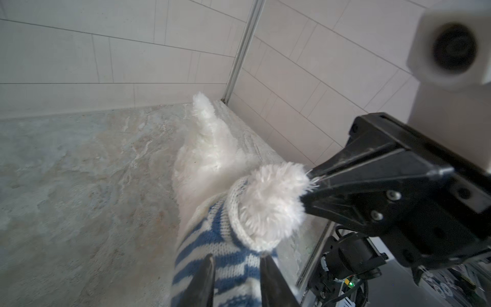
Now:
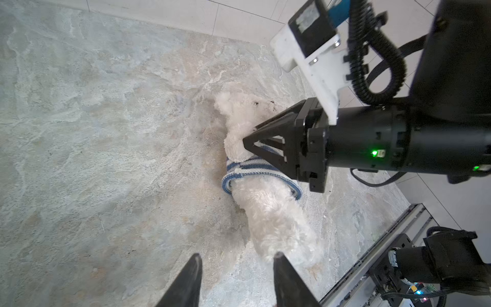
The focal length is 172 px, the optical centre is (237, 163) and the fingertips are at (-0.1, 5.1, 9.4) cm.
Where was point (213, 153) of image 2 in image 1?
[147, 231]
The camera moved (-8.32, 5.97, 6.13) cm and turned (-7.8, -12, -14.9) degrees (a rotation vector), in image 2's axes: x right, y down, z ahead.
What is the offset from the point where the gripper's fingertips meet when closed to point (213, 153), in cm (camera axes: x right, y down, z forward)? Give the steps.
In image 1: (147, 231)
Lens distortion: small
With the camera's turn undone = (147, 231) rotated by (7.8, 12, 14.9) degrees = (181, 183)
Disparity in x = 181 - 213 = -32 px
Pixels from centre = 181 - 237 = -56 px
Depth = (focal length * move right - pixels from centre * move ahead) / disparity = (172 * (-8.32) - (-56) * 6.13) / (-32) = (-1431.04 - (-343.28)) / (-32) = -1087.76 / (-32) = 34.0 cm
Right of the camera ≈ -4.6 cm
Down from the camera ≈ -1.8 cm
Offset = (right, down, depth) - fingertips = (-4.6, -1.8, 34.0) - (-0.1, 5.1, 9.4) = (-4.5, -6.9, 24.6) cm
Would the fingertips close on that exact spot? no
